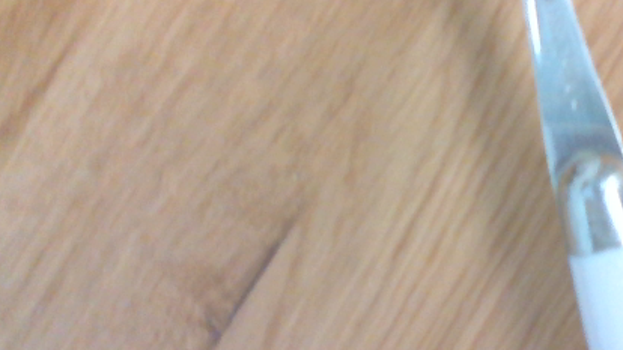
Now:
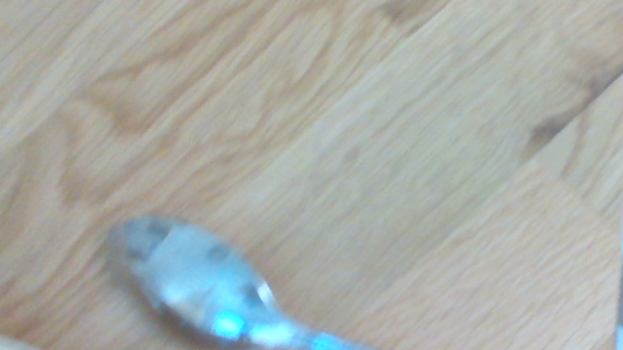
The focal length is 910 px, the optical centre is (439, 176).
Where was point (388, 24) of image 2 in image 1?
out of view
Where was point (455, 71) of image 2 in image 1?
out of view
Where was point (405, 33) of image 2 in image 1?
out of view
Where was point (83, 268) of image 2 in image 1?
out of view
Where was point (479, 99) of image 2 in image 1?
out of view
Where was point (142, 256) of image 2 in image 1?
out of view
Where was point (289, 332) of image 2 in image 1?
out of view
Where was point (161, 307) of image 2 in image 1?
out of view
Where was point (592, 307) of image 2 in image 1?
out of view
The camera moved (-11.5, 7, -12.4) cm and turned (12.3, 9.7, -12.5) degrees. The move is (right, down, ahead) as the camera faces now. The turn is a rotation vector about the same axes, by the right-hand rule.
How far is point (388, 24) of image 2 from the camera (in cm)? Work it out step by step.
Match in image 1: out of view, so can't triangulate
Depth by eye ≈ 26.3 cm
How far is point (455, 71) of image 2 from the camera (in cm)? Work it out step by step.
Match in image 1: out of view, so can't triangulate
Depth by eye ≈ 26.1 cm
